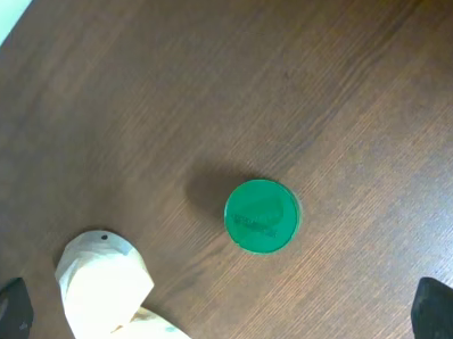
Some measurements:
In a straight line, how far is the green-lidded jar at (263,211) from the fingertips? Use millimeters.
I'd put it at 235 millimeters.
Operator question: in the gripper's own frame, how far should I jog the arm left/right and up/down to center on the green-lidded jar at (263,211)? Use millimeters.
It's 32 millimeters right and 104 millimeters down.
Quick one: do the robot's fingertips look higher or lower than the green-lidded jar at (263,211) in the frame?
The robot's fingertips are lower in the frame.
